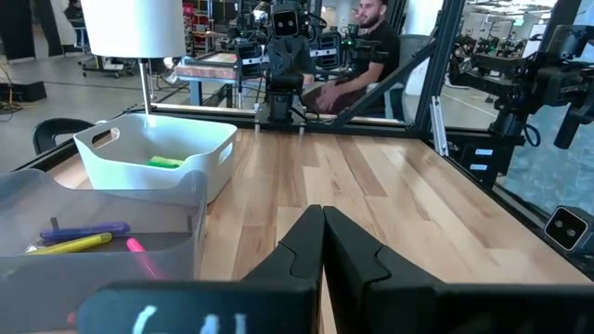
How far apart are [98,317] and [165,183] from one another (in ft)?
1.349

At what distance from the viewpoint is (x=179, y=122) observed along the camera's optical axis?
511 millimetres

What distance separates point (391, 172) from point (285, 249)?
531 mm

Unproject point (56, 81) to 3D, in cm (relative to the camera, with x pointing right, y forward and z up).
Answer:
(-341.5, 417.6, 124.3)

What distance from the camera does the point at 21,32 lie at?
13.653ft

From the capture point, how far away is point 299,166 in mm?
561

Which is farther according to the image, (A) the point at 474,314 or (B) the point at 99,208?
(B) the point at 99,208

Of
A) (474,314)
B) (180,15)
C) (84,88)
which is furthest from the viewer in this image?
(84,88)

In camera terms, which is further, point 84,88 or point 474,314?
point 84,88

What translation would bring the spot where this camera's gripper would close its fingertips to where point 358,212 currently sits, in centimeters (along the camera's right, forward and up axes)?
(7.5, 32.2, -4.3)

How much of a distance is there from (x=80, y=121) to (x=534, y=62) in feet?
3.253

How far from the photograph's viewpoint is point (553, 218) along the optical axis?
0.393 m

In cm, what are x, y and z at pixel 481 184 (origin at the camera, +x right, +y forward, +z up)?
(33.7, 55.4, -2.7)

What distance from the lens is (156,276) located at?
0.735 ft

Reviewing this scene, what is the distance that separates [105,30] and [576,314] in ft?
1.971

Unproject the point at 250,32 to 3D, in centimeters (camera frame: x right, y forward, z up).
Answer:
(-9.4, 57.4, 26.2)

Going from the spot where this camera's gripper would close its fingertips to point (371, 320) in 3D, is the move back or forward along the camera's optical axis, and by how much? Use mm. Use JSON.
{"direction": "back", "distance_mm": 50}

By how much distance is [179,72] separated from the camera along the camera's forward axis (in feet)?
5.487

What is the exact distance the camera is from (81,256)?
20.3cm

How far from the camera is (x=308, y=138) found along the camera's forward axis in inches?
27.97

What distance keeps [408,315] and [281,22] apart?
57.1 cm

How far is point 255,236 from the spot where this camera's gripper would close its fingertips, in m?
0.272

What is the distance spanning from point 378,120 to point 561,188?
7.070ft

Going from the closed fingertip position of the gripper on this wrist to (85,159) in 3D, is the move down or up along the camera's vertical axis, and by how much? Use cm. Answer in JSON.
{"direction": "up", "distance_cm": 3.3}

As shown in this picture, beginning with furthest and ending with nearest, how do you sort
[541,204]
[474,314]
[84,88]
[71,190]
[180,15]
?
[84,88]
[541,204]
[180,15]
[71,190]
[474,314]

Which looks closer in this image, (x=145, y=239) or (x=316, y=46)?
(x=145, y=239)

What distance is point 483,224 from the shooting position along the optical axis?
0.432 m
